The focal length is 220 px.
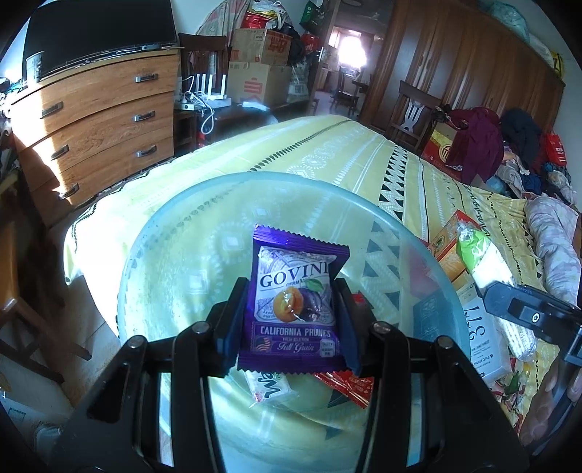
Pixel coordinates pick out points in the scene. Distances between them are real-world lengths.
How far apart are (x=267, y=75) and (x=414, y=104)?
1.27 m

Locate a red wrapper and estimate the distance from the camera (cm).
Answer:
[346, 385], 19.7 cm

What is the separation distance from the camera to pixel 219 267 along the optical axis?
0.30 metres

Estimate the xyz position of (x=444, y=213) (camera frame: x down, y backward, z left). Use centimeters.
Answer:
(-6.5, -64.8, -55.7)

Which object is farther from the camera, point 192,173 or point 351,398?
point 192,173

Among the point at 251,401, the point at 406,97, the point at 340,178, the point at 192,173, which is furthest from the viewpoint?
the point at 406,97

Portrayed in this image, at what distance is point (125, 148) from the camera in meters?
0.73

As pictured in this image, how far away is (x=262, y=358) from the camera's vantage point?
8.4 cm

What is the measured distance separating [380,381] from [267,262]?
0.07m

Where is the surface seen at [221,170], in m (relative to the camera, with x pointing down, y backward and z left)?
(-0.136, -0.469, 0.147)

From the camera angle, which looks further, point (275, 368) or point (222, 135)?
point (222, 135)

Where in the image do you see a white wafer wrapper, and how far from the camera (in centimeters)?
(271,387), 17.7 centimeters

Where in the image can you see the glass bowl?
(174, 237)

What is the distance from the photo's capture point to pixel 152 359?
61mm

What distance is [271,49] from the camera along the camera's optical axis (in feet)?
3.79

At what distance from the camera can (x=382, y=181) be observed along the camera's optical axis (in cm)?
66.0

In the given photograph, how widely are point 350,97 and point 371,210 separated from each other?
4.08 m

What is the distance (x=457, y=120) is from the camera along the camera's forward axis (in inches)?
45.39

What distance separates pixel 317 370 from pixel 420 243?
26.3 cm

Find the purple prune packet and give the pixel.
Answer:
(294, 298)

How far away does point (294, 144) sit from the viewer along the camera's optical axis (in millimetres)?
674
